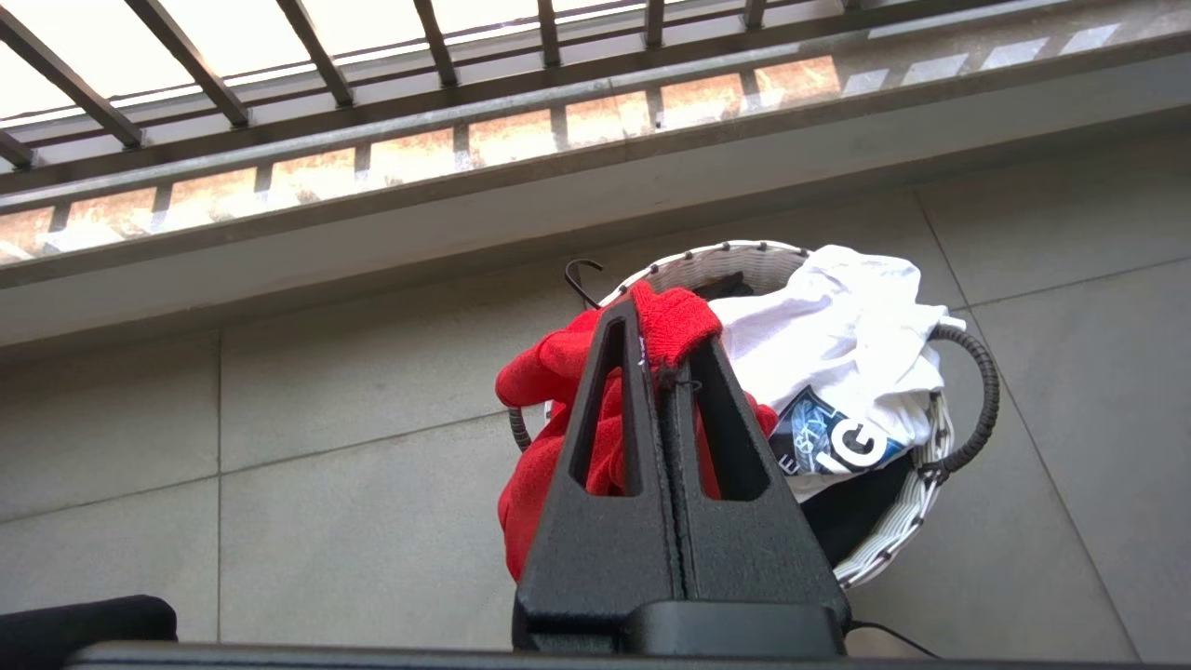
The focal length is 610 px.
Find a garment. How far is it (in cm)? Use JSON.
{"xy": [833, 356], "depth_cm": 59.3}
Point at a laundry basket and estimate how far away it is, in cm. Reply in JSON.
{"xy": [767, 261], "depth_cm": 66.0}
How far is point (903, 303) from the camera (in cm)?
58.8
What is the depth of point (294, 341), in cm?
100.8
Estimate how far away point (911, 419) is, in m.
0.568
